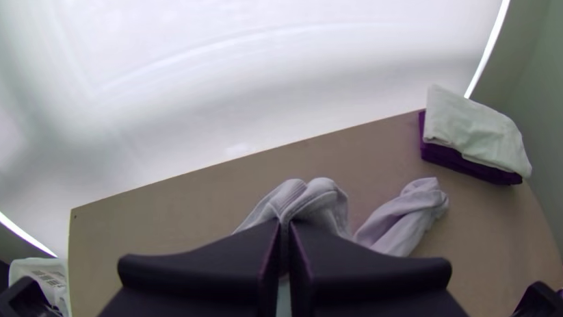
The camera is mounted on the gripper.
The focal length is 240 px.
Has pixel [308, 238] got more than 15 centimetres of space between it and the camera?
Nope.

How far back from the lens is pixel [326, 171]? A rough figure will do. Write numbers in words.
Forty-six centimetres.

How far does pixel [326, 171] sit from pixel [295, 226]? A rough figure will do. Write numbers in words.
Thirty-nine centimetres.

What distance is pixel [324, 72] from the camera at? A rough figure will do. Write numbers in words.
Forty-seven centimetres.

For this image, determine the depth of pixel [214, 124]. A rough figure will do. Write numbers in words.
Forty-seven centimetres.

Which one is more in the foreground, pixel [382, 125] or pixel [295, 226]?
Pixel [295, 226].

